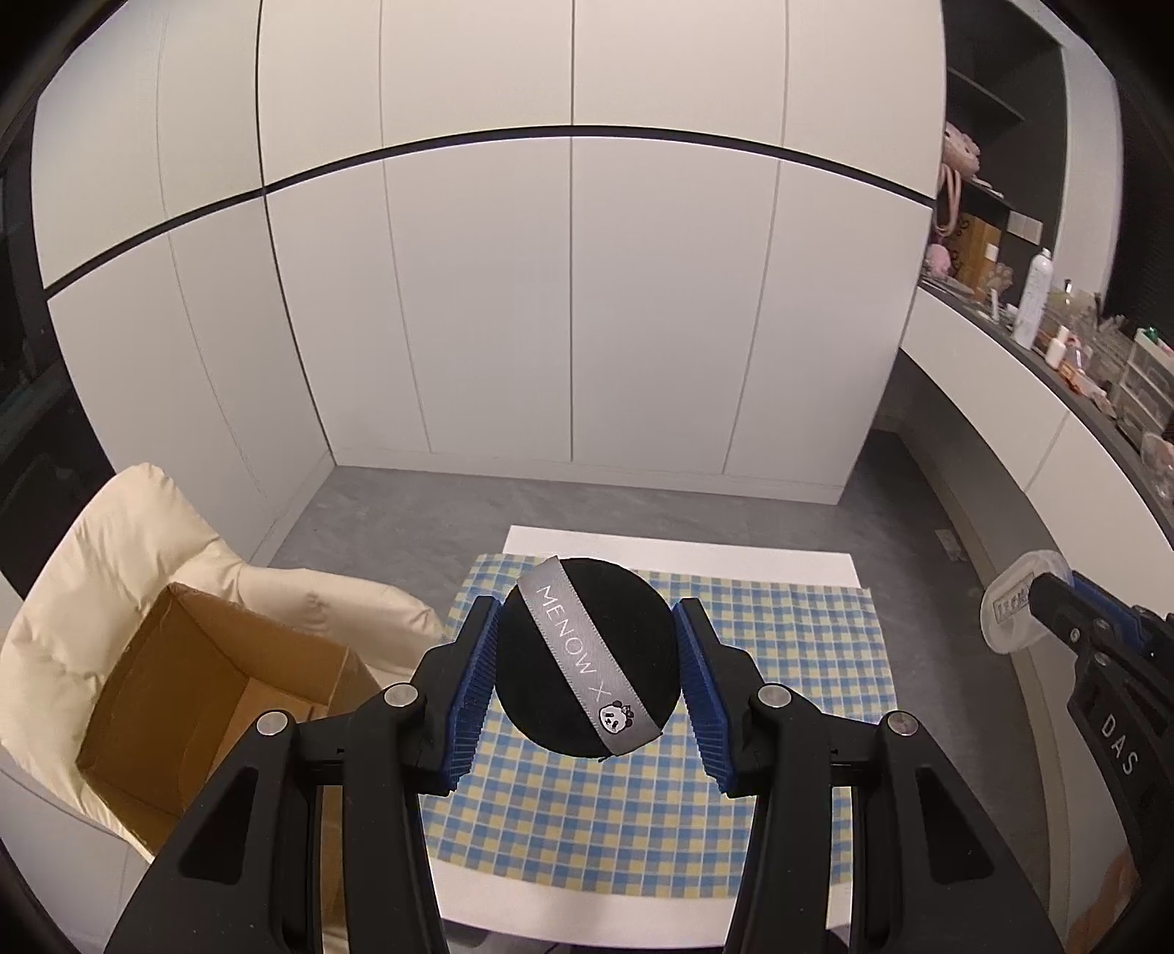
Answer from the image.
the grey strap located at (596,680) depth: 102 millimetres
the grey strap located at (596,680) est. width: 13 millimetres
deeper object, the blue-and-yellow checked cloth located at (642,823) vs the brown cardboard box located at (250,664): The brown cardboard box
